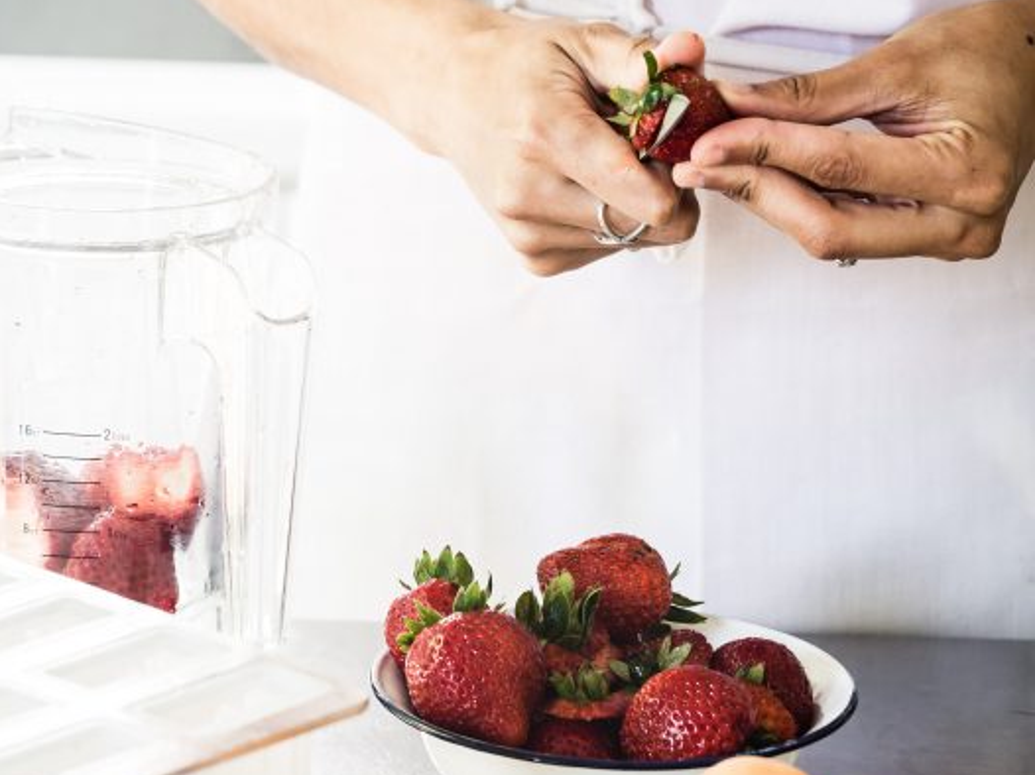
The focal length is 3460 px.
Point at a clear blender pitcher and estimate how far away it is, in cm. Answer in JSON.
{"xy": [124, 362], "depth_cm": 128.0}
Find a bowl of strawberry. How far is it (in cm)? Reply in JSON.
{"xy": [593, 679], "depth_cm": 119.4}
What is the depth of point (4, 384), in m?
1.282
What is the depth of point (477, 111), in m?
1.376
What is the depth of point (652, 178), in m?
1.321
